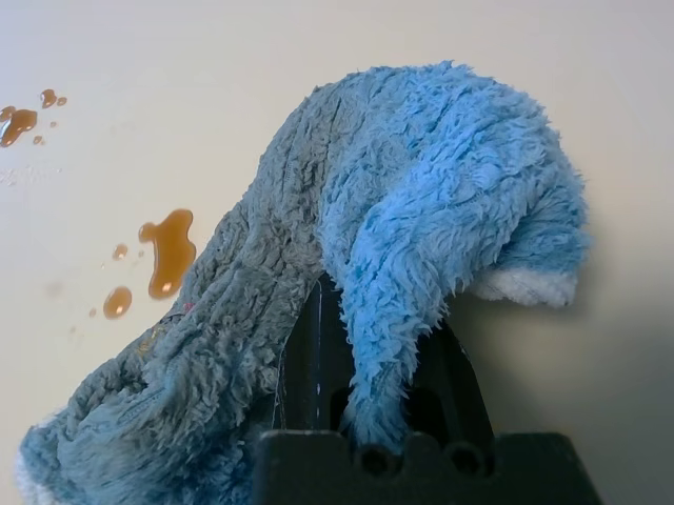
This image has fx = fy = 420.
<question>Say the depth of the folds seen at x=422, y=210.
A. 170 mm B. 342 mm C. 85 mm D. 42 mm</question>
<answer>C.</answer>
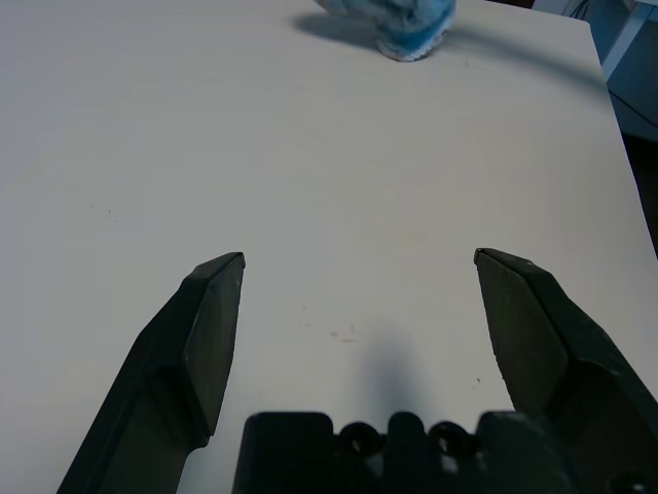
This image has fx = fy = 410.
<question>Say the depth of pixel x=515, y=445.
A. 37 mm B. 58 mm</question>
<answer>B.</answer>
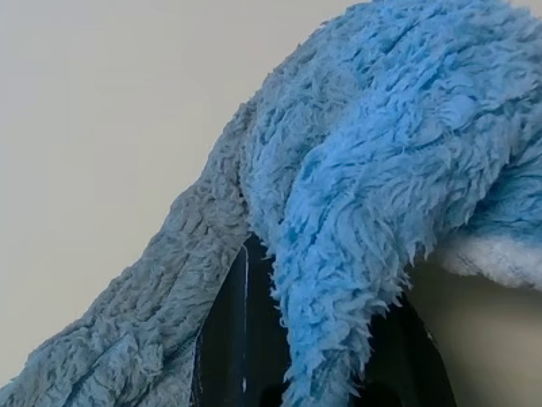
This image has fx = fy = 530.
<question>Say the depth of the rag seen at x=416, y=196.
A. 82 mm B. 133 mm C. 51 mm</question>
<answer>A.</answer>
